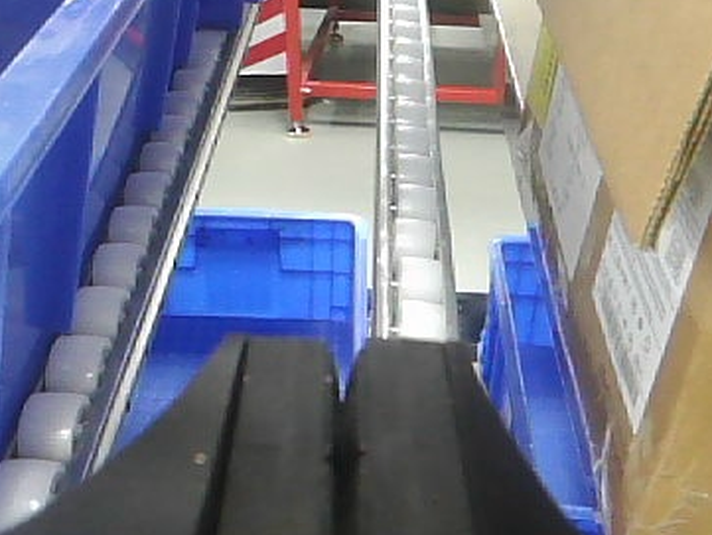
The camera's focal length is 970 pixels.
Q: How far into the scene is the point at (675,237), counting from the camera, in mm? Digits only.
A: 295
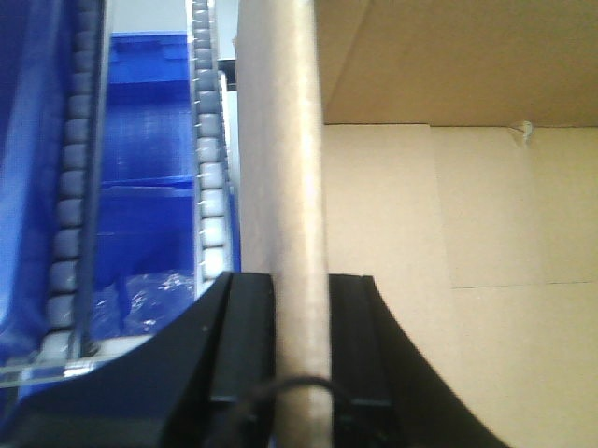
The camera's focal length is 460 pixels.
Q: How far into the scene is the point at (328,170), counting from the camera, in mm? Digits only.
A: 342
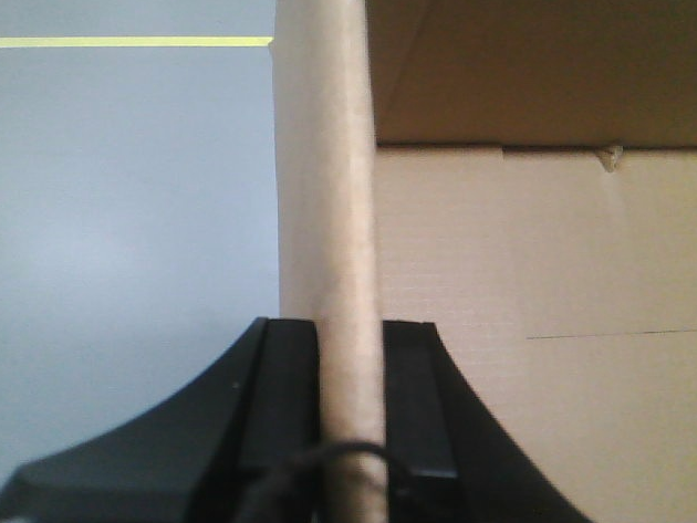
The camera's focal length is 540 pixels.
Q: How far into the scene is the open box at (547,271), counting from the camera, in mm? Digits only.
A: 335
